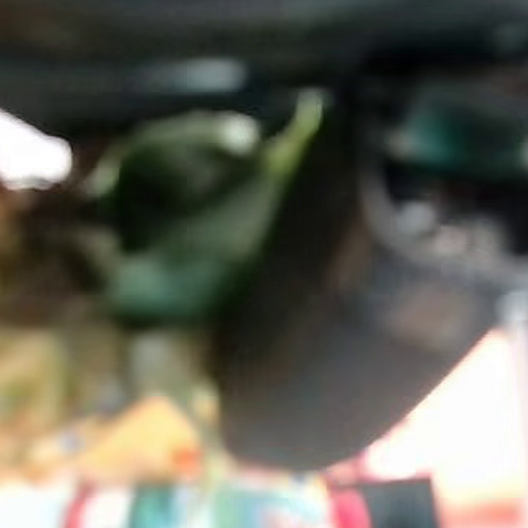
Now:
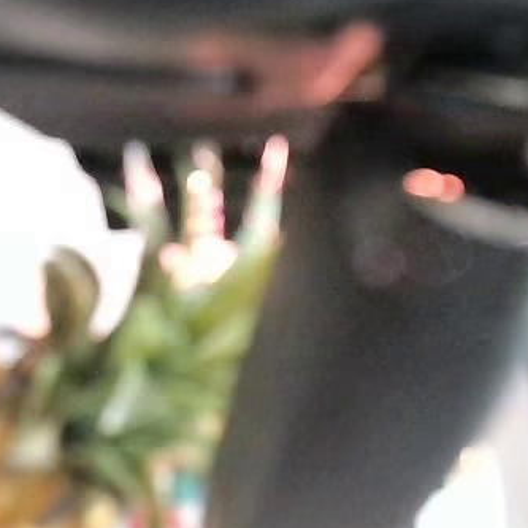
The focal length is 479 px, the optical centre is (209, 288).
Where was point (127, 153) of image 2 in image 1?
moved
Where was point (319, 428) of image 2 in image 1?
on the gripper
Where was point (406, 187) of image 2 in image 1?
moved
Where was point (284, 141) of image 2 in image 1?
moved
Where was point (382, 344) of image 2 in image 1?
on the gripper
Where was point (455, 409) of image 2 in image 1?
on the gripper
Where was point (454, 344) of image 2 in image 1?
on the gripper
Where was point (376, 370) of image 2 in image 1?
on the gripper
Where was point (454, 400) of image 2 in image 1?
on the gripper
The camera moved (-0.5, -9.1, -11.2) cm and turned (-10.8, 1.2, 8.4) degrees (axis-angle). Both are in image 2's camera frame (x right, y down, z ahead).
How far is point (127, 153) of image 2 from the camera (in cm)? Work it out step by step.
Match in image 1: it moved, so can't triangulate
Depth ≈ 7.9 cm
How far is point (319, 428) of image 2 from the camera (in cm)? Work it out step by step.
Match in image 1: it moves with the camera, so can't triangulate
Depth ≈ 7.3 cm
